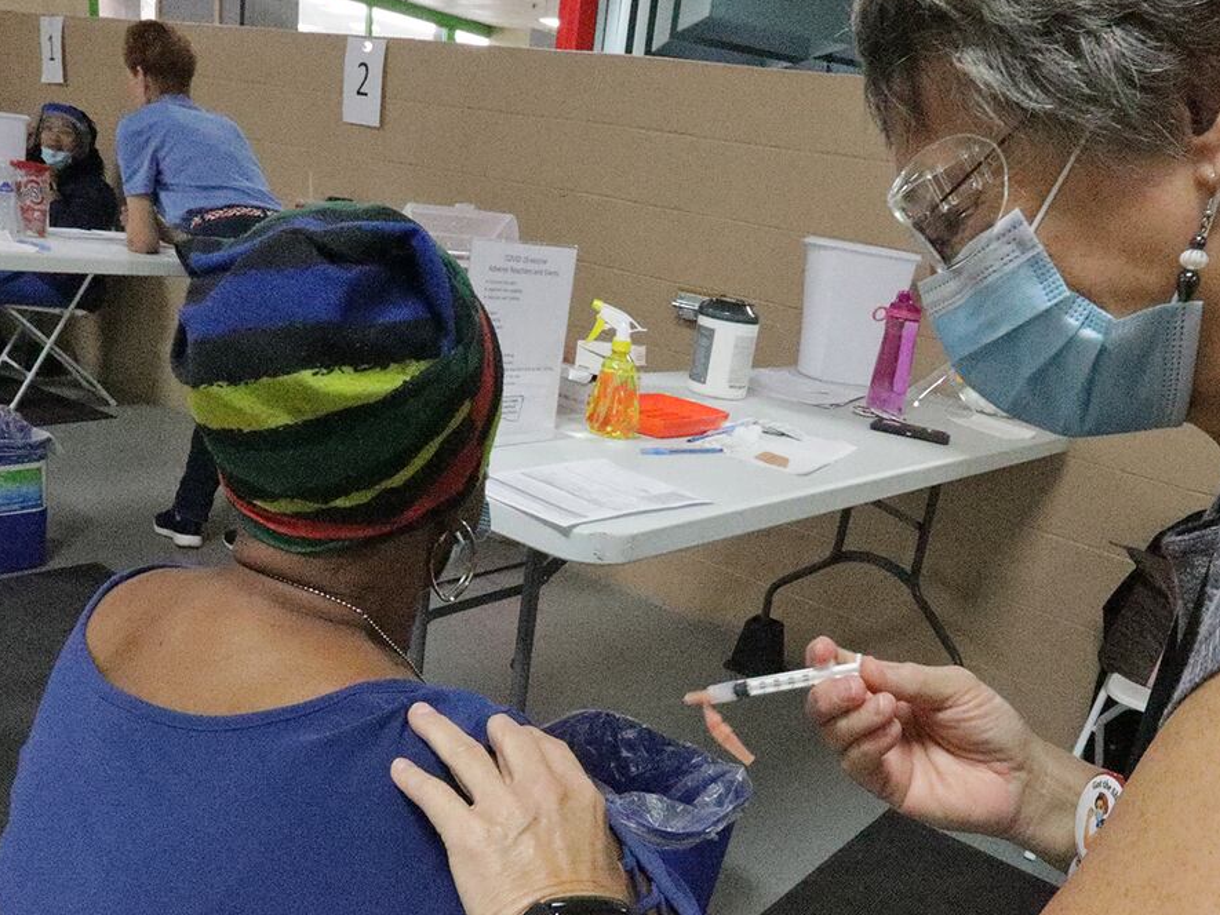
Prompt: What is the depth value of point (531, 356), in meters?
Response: 1.736 meters

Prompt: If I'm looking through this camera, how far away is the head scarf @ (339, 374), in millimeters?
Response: 817 millimeters

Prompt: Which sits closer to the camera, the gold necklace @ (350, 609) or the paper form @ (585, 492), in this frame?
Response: the gold necklace

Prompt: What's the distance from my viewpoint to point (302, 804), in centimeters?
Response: 75.1 centimeters

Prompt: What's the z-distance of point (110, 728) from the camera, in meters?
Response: 0.782 meters

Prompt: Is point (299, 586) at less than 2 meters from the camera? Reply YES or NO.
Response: YES

